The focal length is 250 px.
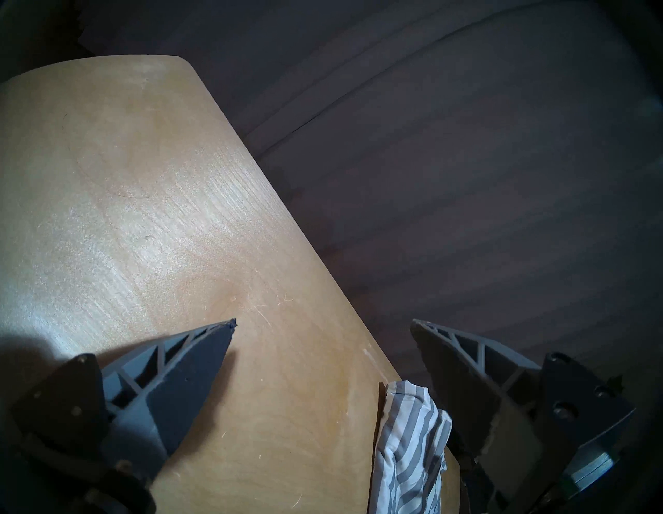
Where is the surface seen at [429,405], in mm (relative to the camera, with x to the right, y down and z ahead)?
(159, 234, 366)

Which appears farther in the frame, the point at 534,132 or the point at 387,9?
the point at 534,132

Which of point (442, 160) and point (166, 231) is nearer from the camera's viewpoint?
point (166, 231)

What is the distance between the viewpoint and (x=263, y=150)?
0.863 meters

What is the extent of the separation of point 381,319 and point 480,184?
26.91 inches

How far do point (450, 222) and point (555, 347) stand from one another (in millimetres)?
817

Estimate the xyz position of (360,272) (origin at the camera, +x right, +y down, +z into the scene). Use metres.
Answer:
(0.137, 0.071, 1.036)

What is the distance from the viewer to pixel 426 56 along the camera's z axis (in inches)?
23.88

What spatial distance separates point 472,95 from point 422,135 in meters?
0.178

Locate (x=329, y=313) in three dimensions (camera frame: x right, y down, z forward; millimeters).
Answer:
(4, 81, 348)

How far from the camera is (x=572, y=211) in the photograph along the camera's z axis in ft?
2.240

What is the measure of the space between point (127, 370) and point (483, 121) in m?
0.882

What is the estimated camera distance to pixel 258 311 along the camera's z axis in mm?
242

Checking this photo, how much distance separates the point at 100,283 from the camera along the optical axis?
137 millimetres

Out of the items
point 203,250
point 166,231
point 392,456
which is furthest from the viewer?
point 392,456

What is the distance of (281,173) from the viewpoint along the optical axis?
89.3 cm

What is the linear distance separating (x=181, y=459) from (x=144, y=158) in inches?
8.94

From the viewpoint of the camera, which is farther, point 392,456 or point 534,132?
point 534,132

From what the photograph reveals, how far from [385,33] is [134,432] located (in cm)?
87.6

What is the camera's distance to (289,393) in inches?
9.27

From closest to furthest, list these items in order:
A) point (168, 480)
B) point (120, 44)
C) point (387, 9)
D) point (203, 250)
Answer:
point (168, 480) < point (203, 250) < point (387, 9) < point (120, 44)

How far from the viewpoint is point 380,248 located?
949 millimetres

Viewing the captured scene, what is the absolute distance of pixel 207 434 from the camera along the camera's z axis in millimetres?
158
